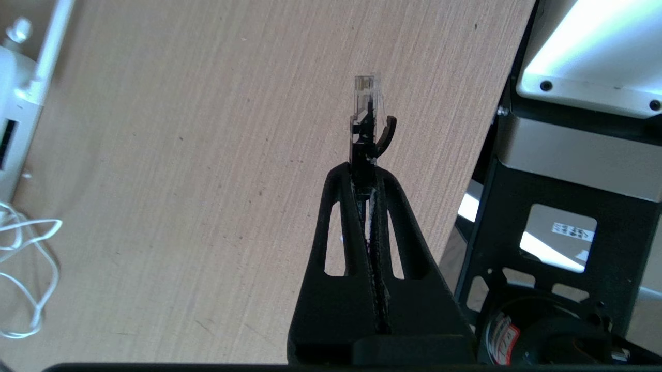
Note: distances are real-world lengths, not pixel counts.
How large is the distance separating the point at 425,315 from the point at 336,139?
0.231 meters

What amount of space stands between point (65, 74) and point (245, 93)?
211 millimetres

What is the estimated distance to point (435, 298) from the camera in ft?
0.252

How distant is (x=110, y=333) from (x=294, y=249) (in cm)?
20.9

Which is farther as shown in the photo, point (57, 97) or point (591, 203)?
point (57, 97)

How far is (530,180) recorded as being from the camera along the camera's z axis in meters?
0.301

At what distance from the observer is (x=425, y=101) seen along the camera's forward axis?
0.908 feet

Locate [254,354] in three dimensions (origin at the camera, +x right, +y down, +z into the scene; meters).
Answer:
(-0.068, 0.145, 0.298)

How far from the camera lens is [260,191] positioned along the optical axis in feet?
1.000

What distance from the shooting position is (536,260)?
0.986 ft

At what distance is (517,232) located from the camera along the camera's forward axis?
30.3 cm

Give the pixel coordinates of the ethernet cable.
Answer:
(365, 111)

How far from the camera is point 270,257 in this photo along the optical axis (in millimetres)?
300

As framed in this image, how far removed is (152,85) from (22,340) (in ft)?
0.982

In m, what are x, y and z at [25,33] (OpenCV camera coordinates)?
(-0.325, -0.169, 0.358)

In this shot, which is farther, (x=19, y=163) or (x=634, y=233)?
(x=19, y=163)

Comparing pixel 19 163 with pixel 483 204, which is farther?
pixel 19 163

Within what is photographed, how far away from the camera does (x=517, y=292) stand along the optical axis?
0.296 metres
